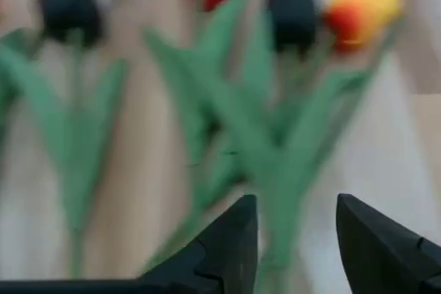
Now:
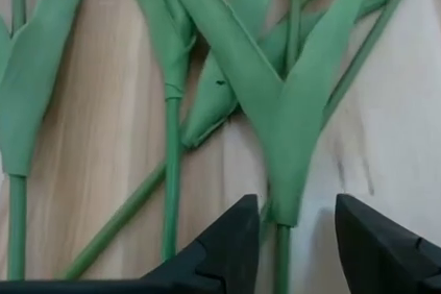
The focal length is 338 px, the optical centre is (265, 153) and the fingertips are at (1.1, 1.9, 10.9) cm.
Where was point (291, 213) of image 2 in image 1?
[285, 256]
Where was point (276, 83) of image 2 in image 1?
[274, 150]
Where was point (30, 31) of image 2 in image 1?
[85, 113]
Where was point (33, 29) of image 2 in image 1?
[87, 111]
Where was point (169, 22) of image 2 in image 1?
[191, 107]
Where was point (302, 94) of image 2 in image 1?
[295, 157]
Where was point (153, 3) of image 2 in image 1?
[180, 88]
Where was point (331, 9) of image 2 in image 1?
[316, 90]
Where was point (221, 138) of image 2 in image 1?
[230, 199]
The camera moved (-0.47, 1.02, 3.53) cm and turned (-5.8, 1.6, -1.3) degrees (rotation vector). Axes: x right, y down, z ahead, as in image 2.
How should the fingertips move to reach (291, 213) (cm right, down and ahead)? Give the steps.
In image 1: (285, 256)
Lens distortion: small
With the camera's turn undone = (285, 256) rotated by (5.8, -1.6, 1.3) degrees = (273, 220)
Disparity in x = 273 - 291 = -18 px
Pixels from centre = 273 - 265 = 8 px
Depth = (focal length * move right - pixels from centre * move ahead) / disparity = (338 * (-0.47) - 8 * 3.53) / (-18) = (-158.86 - 28.24) / (-18) = -187.1 / (-18) = 10.4 cm
Right of the camera = (x - centre x) * depth / focal length = (291 - 265) * 10.4 / 338 = 0.8 cm
Down from the camera = (y - centre y) * depth / focal length = (213 - 153) * 10.4 / 338 = 1.8 cm
From the fingertips = (right, down, depth) - fingertips = (0.8, 1.8, 10.4) - (1.1, 1.9, 10.9) = (-0.3, -0.1, -0.5) cm
If I closed now, would that point be between the fingertips? yes
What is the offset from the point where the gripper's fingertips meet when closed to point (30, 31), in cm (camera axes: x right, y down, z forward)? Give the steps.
In image 1: (85, 113)
Lens distortion: small
With the camera's turn undone = (85, 113) rotated by (5.8, -1.6, 1.3) degrees = (71, 72)
Disparity in x = 71 - 30 = 41 px
Pixels from centre = 71 - 265 = -194 px
Depth = (focal length * move right - pixels from centre * move ahead) / disparity = (338 * (-0.47) - (-194) * 3.53) / 41 = (-158.86 - (-684.82)) / 41 = 525.96 / 41 = 12.8 cm
Right of the camera = (x - centre x) * depth / focal length = (30 - 265) * 12.8 / 338 = -8.9 cm
Down from the camera = (y - centre y) * depth / focal length = (31 - 153) * 12.8 / 338 = -4.6 cm
From the fingertips = (right, down, depth) - fingertips = (-8.9, -4.6, 12.8) - (1.1, 1.9, 10.9) = (-10.0, -6.5, 1.9) cm
If I closed now, would that point be between the fingertips? no
